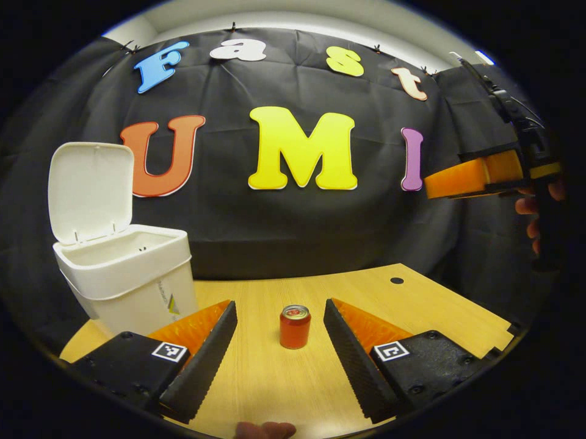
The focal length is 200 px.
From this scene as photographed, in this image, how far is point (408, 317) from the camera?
1.295ft

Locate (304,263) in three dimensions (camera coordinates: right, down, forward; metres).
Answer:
(0.040, 0.173, 0.658)

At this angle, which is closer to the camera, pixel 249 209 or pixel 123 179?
pixel 123 179

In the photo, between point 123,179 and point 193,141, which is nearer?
point 123,179

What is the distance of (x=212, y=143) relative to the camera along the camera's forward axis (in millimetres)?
516

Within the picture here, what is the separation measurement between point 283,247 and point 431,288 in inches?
23.16

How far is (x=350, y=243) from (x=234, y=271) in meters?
0.415

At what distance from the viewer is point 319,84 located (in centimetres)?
55.5

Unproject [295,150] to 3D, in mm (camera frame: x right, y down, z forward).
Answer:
(8, -236, 558)

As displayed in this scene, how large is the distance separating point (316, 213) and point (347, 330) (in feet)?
1.709

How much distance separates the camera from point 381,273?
68.9 centimetres

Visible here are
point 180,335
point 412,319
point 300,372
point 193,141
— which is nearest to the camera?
point 180,335

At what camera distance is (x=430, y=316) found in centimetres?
38.2

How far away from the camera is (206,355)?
0.068 meters

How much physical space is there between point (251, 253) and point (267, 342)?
32.2cm

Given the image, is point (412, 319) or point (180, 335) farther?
point (412, 319)

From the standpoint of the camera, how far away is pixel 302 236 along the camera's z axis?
2.025ft

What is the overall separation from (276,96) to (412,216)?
2.402ft

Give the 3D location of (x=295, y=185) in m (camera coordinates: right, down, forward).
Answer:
(0.009, -0.117, 0.577)

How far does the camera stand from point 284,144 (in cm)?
55.0

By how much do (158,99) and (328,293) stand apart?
0.972 metres

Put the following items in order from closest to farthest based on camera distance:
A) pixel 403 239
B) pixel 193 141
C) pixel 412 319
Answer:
pixel 412 319 → pixel 193 141 → pixel 403 239

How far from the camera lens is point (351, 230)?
645 millimetres
